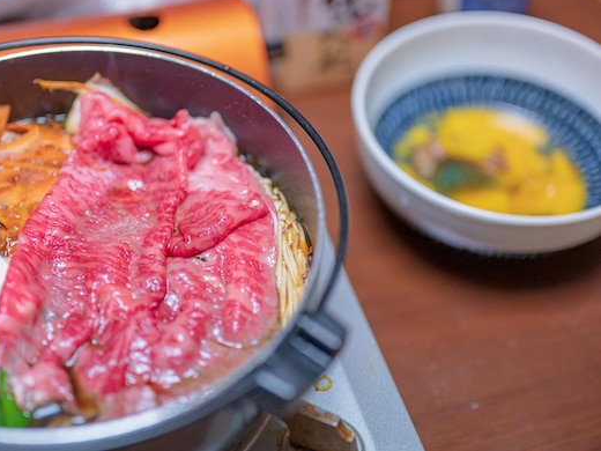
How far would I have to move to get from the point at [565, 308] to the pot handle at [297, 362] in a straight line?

285 mm

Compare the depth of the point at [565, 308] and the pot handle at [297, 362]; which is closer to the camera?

The pot handle at [297, 362]

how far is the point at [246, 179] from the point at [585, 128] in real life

296 mm

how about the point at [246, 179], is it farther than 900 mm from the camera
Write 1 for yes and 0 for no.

0

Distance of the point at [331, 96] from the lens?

842 mm

